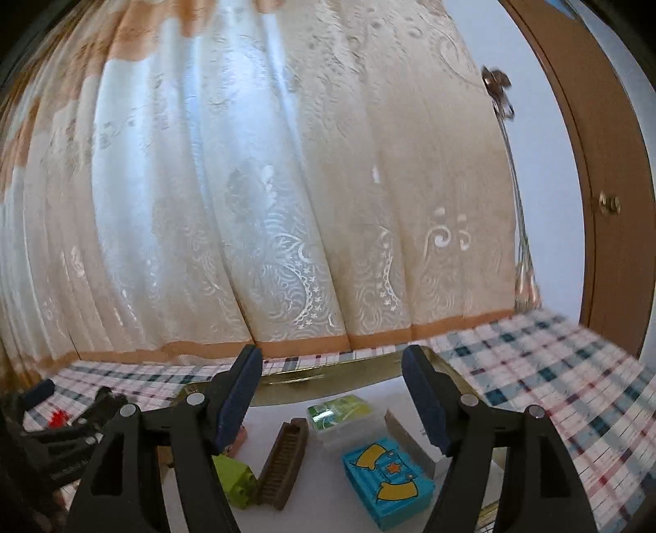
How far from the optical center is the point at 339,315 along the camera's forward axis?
0.37m

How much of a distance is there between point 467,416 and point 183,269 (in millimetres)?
405

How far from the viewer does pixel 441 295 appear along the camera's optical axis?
1.155 feet

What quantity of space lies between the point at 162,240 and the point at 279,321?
0.25 metres

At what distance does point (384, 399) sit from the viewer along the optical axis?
24.4 cm

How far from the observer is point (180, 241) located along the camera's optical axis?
1.089 ft

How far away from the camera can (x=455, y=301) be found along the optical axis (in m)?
0.36

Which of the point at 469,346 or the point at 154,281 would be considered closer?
the point at 469,346

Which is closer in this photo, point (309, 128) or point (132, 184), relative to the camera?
point (309, 128)

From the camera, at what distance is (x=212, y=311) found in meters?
0.37

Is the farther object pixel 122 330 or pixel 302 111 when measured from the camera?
pixel 122 330

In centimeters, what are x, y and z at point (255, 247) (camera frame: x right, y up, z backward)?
(-10.5, 4.9, -33.9)

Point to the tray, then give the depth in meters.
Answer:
(328, 379), 0.265 meters

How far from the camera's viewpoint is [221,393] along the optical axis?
0.08 meters

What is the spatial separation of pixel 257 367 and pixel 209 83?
42.5 centimetres

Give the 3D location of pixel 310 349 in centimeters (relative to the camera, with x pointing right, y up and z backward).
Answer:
(-3.2, -10.4, -38.3)

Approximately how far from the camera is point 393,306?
0.36 metres

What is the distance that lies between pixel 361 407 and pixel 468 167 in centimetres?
33.3
